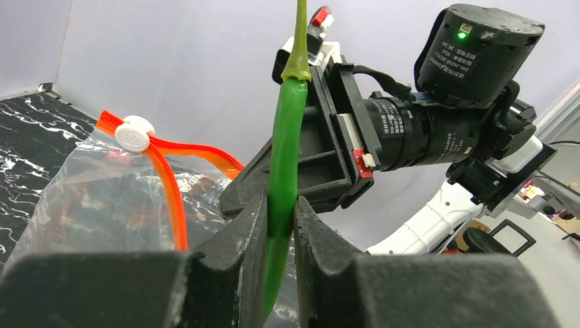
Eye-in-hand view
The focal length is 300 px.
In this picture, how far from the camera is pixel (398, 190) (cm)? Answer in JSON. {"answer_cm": 74.7}
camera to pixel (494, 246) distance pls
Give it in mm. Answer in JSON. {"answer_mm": 1702}
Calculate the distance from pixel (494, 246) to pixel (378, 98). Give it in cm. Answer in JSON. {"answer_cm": 193.6}
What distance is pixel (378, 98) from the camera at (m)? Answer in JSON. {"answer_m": 0.231}
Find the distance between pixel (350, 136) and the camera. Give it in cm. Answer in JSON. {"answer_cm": 19.0}
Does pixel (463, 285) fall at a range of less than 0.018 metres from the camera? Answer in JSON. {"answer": false}
